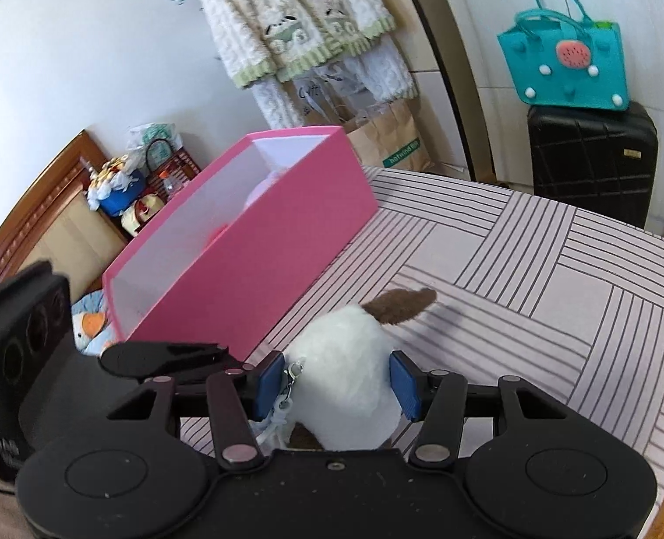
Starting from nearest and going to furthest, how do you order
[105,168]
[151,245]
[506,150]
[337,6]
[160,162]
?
1. [151,245]
2. [337,6]
3. [506,150]
4. [105,168]
5. [160,162]

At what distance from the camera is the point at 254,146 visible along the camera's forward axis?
430 millimetres

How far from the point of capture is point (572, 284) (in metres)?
0.196

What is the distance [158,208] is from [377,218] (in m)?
1.048

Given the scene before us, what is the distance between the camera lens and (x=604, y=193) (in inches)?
21.90

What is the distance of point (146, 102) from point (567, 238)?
147.0 cm

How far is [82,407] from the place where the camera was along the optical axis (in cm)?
10.6

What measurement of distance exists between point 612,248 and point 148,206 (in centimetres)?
129.0

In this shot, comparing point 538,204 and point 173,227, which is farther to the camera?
point 173,227

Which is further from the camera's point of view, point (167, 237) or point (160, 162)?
point (160, 162)

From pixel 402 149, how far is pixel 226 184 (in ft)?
2.700

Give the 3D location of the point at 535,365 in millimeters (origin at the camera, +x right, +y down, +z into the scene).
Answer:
(132, 60, 175)

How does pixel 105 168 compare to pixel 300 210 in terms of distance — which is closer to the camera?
pixel 300 210

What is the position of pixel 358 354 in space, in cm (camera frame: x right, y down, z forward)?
(1.1, 3.7, 13.8)

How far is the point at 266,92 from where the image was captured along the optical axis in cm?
85.8

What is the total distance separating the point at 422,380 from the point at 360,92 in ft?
4.637

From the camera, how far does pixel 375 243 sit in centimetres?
31.9

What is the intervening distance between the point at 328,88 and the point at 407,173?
1.211 meters

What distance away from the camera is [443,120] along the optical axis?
43.94 inches

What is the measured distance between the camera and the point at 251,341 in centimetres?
28.9

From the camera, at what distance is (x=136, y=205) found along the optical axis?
105.3cm

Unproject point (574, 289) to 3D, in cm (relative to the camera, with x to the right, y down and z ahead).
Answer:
(18.0, 1.2, 19.3)

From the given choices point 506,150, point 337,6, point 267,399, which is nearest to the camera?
point 267,399
